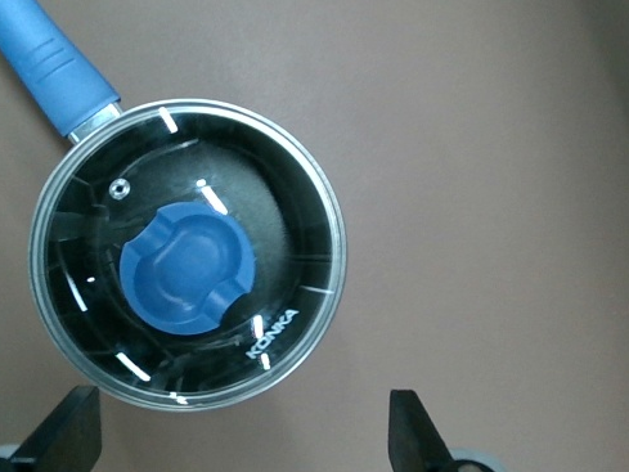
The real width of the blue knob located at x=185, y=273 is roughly 6 centimeters.
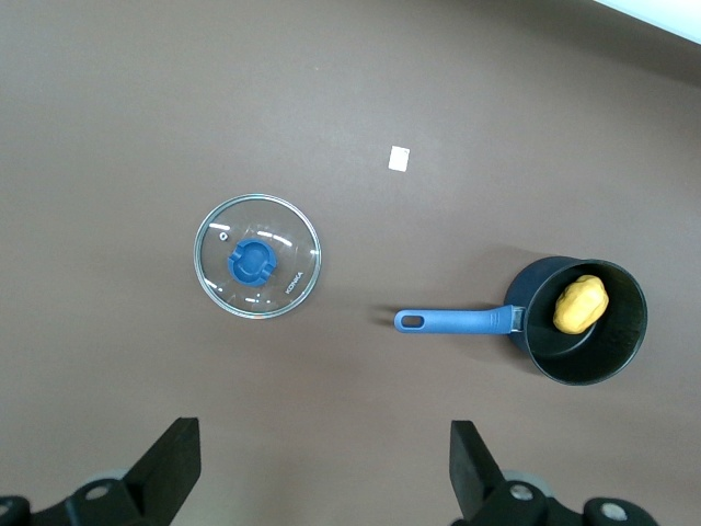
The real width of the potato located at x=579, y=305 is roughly 6 centimeters.
